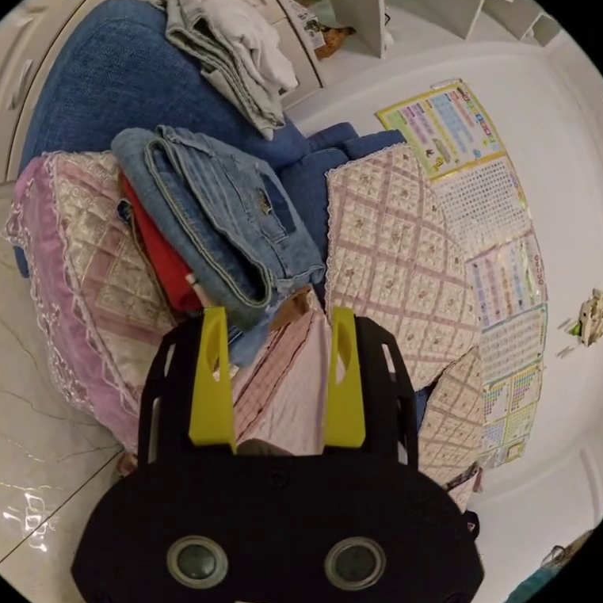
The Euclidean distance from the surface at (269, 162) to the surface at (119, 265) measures 68.3cm.
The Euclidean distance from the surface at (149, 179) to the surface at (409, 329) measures 113.2cm.
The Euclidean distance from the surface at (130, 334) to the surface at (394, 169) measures 118.3cm.
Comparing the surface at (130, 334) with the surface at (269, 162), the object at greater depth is the surface at (269, 162).
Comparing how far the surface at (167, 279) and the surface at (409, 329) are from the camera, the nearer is the surface at (167, 279).
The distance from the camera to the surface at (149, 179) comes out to 25.7cm.
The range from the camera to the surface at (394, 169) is 92.8cm.
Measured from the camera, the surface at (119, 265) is 29.8cm away.
